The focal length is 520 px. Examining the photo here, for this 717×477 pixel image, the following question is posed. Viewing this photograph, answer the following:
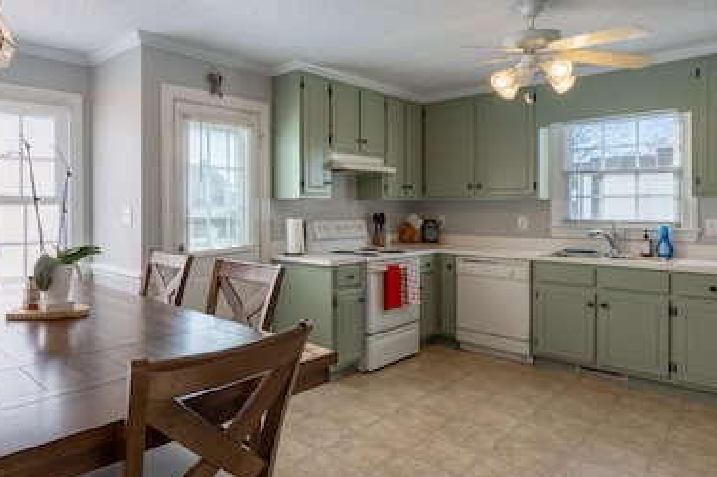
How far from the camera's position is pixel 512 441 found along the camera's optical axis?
120 inches

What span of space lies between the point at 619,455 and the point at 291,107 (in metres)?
2.96

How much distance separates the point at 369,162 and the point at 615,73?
1.97 meters

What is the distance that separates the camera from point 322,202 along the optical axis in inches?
181

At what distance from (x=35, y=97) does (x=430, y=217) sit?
385 centimetres

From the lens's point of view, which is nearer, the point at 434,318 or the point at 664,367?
the point at 664,367

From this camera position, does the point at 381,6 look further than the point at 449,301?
No

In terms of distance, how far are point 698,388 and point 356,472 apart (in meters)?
2.51

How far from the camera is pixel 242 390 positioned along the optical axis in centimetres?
123

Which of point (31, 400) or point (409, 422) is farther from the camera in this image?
point (409, 422)

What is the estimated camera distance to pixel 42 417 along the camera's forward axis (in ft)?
3.30

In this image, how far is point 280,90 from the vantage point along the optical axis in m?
4.07

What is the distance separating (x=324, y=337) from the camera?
376cm

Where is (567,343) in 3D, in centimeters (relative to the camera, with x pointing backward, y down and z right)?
(-423, 75, 148)

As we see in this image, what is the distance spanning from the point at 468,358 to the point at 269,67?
2.87 meters

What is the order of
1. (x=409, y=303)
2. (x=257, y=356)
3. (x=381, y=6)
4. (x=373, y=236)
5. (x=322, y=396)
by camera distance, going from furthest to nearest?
(x=373, y=236) > (x=409, y=303) > (x=322, y=396) > (x=381, y=6) > (x=257, y=356)

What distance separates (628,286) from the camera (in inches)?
158

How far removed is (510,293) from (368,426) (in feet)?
6.18

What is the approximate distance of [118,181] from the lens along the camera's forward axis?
3.36 meters

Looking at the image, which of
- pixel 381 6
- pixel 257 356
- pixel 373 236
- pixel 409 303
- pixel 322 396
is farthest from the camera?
pixel 373 236

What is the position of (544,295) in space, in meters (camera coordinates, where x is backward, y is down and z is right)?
(-4.31, 0.42, 1.35)

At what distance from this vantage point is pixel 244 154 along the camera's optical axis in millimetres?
3948

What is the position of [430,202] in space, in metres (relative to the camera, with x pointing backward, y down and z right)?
(-5.59, -0.39, 0.69)
